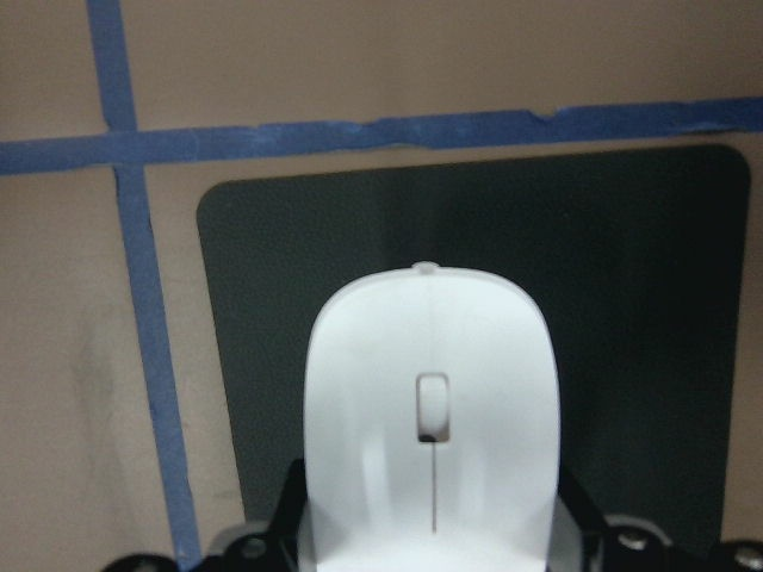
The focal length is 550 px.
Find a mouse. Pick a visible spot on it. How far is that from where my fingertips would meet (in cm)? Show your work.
Where the fingertips would meet: pixel (424, 485), depth ≈ 16.0 cm
Mouse: pixel (433, 386), depth ≈ 12.3 cm
Ahead = object depth - fingertip depth = 12.3 - 16.0 = -3.7 cm
Right of the fingertips ≈ -0.1 cm
Down from the fingertips ≈ -3.5 cm
Straight-line distance = √(ahead² + right² + down²) = √((-3.7)² + (-0.1)² + (-3.5)²) = 5.1 cm
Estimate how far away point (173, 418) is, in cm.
18.8
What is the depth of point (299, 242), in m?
0.171
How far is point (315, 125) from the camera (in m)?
0.163
